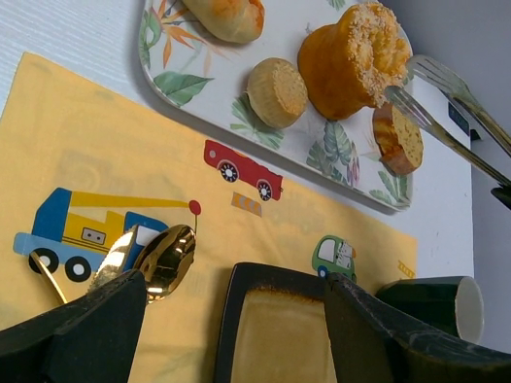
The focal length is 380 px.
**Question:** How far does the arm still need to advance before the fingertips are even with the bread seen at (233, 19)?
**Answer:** About 28.8 cm along the axis.

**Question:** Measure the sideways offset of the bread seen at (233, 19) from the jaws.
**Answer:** My estimate is 0.9 cm left.

